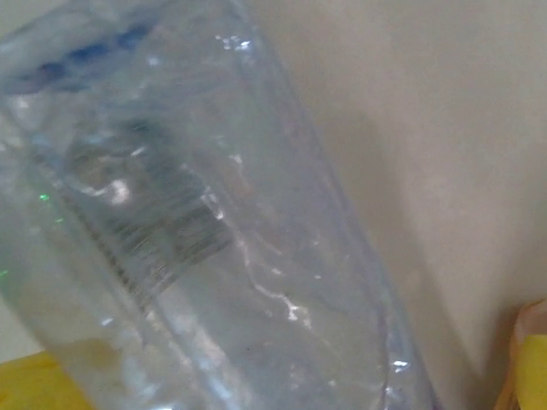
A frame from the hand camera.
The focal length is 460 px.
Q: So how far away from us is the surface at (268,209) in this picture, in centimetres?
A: 10.0 centimetres.
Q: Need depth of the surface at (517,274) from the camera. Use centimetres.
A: 13.0 centimetres.
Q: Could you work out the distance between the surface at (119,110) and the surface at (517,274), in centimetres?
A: 11.6 centimetres.
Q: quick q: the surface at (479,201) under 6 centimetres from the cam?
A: No.
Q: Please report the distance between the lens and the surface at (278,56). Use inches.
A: 3.9 inches.
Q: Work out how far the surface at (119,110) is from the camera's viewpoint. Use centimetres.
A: 8.8 centimetres.
